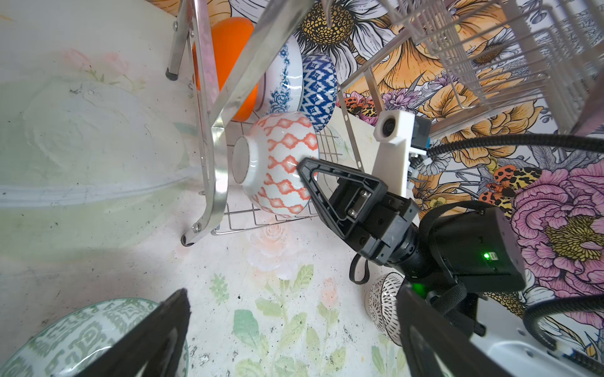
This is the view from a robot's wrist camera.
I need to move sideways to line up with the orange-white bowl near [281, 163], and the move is 1 cm left.
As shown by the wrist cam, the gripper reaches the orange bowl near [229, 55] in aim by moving up.
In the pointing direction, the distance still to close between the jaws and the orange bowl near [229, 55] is 19 cm.
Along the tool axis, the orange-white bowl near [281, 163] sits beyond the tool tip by 12 cm.
